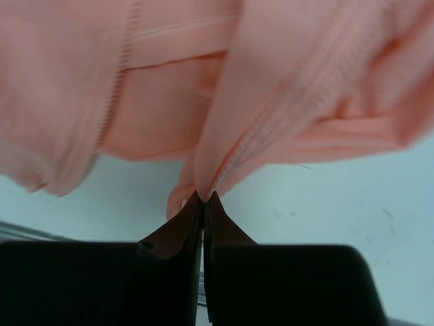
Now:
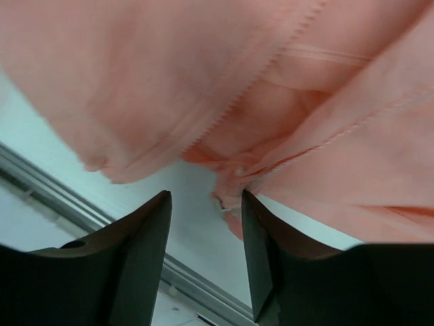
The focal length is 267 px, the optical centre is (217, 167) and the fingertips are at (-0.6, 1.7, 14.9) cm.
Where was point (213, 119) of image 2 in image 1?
[104, 112]
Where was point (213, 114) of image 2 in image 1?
[101, 108]
